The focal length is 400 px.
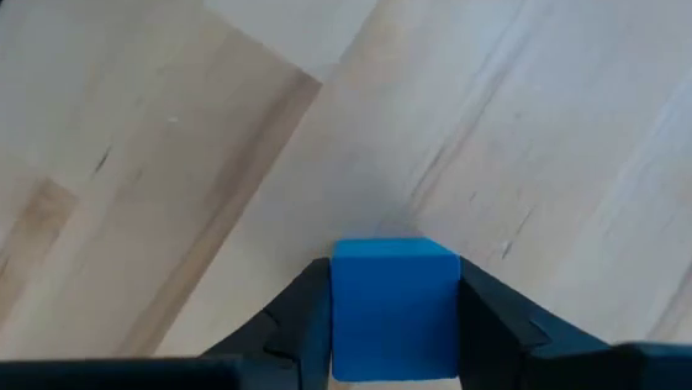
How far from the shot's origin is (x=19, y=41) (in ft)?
0.393

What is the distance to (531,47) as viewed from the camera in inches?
4.63

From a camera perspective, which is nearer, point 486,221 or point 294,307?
point 294,307

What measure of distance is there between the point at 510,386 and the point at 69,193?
12.9cm

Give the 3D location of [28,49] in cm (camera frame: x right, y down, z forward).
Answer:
(-9.5, -4.3, 12.0)

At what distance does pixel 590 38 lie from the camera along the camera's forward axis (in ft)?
0.385

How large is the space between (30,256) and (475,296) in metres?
0.131

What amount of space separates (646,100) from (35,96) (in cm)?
18.3

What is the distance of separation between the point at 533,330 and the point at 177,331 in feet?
0.339

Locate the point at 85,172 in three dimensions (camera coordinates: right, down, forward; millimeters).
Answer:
(-79, -7, 121)

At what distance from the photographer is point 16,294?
0.122 metres

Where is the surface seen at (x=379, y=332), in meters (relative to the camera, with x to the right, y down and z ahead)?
(0.007, 0.031, 0.088)

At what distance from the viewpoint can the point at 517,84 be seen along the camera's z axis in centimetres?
11.8

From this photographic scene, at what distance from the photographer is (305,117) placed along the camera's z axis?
0.391 feet

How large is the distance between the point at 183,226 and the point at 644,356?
0.114m

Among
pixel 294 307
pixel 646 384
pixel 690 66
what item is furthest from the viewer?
pixel 690 66

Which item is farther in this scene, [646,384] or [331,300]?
[331,300]

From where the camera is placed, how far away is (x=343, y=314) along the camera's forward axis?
89mm

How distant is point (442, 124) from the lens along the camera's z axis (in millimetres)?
119

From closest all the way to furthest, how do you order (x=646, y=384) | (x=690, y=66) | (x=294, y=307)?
(x=646, y=384)
(x=294, y=307)
(x=690, y=66)

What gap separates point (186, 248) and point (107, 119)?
0.045m

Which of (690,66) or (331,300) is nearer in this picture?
(331,300)

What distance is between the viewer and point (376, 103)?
11.9 centimetres
